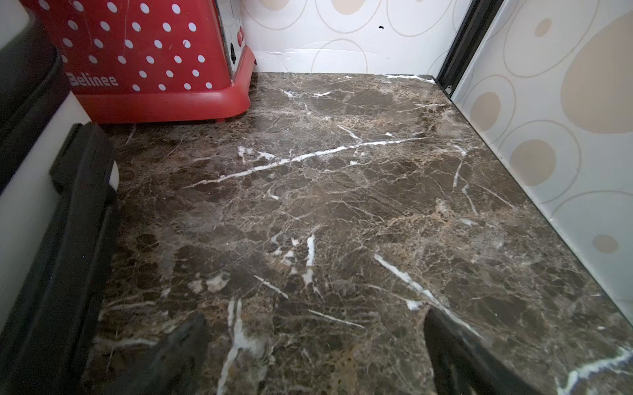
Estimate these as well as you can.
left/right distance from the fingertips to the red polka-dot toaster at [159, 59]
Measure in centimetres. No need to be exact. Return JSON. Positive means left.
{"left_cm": 15}
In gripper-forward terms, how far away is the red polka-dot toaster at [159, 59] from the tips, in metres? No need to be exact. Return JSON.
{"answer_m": 0.18}
